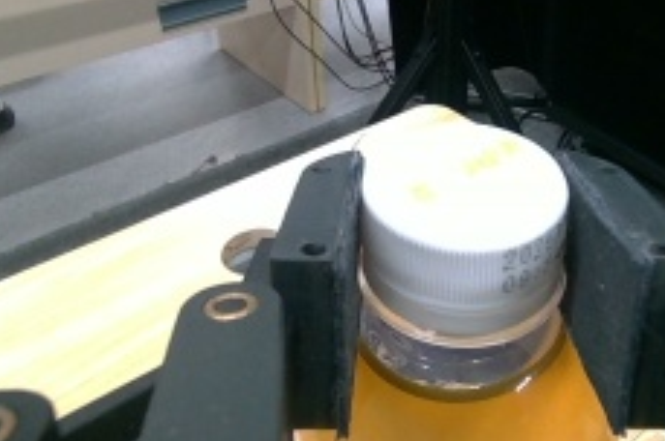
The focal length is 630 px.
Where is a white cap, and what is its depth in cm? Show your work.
Location: (463, 184)
Edge pixels: (364, 229), (564, 229)
Size in pixels = 564 - 364 = 200 px
Physical size ≈ 2.7 cm
Distance from the camera = focal length * physical size / size in pixels = 630 * 2.7 / 200 = 8.5 cm
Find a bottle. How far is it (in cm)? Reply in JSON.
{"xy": [480, 427], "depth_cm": 8.6}
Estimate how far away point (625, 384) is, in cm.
7.7
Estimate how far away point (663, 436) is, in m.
0.338
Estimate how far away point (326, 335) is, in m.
0.074
